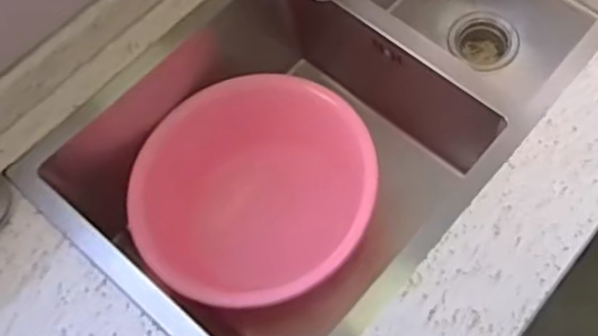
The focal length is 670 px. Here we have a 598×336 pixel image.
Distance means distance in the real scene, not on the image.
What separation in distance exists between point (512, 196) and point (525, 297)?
0.109 meters

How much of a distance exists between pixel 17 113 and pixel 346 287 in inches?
17.92

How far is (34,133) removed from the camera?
2.736ft

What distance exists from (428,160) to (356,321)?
338 mm

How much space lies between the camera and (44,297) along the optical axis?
74.8 cm

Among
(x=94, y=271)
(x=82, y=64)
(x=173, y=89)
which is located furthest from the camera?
(x=173, y=89)

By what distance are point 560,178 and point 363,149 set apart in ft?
0.845

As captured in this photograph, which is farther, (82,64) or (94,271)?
(82,64)

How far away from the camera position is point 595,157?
2.292ft

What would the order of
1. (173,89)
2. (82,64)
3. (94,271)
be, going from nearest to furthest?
(94,271) → (82,64) → (173,89)

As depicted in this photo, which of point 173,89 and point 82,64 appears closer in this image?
point 82,64

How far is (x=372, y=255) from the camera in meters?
0.943

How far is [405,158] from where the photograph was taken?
0.951 m

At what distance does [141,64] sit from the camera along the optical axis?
0.871 meters

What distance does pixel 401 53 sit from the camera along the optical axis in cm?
83.3

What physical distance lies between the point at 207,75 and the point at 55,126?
0.756 feet

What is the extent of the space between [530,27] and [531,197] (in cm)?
49.0

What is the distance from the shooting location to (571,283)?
1332 millimetres

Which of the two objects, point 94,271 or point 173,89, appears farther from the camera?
point 173,89

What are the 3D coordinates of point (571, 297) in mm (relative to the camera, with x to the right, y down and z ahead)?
(569, 274, 1336)

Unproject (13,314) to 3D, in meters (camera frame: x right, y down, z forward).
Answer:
(-0.278, 0.146, 0.747)

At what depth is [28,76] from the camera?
2.710ft

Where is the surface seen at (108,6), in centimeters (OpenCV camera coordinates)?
(-21.7, -19.0, 83.5)
